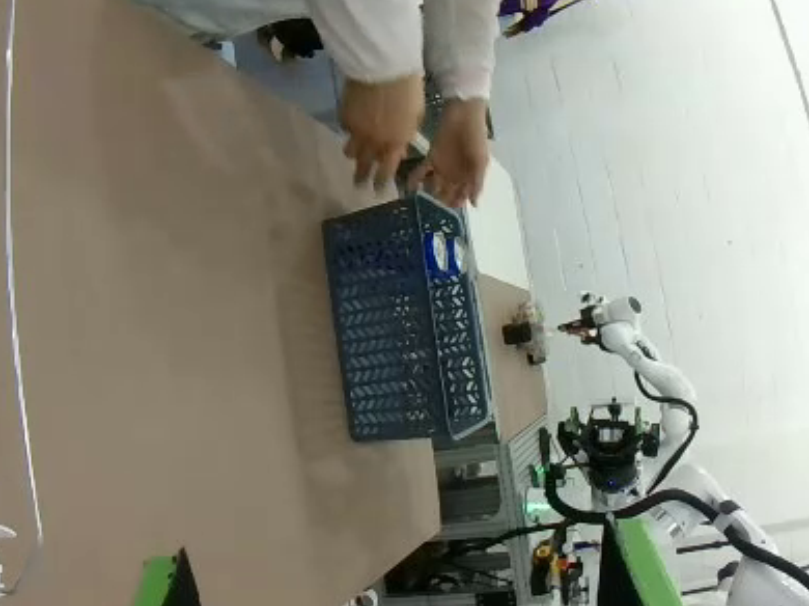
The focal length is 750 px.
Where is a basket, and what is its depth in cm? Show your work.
Position in the image: (405, 318)
Opposite edges: (390, 203), (423, 436)
Size in pixels = √((423 − 390)² + (436 − 203)²) = 235 px
Physical size ≈ 27.2 cm
Depth = focal length × physical size ÷ size in pixels = 750 × 27.2 ÷ 235 = 86.8 cm
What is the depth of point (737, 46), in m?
4.233
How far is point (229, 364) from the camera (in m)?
0.668
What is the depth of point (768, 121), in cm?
416.5
